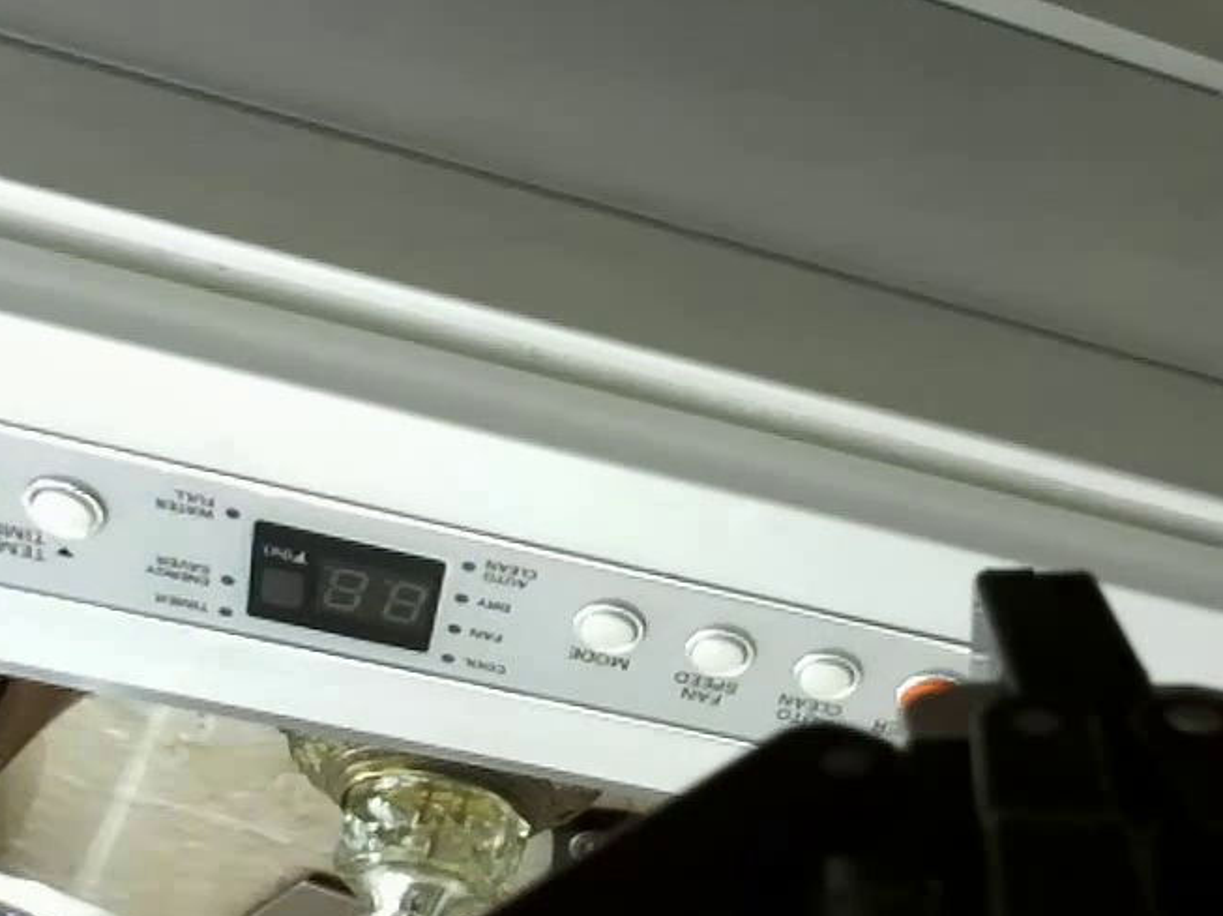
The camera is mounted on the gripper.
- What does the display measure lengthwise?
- approximately 1.6 inches
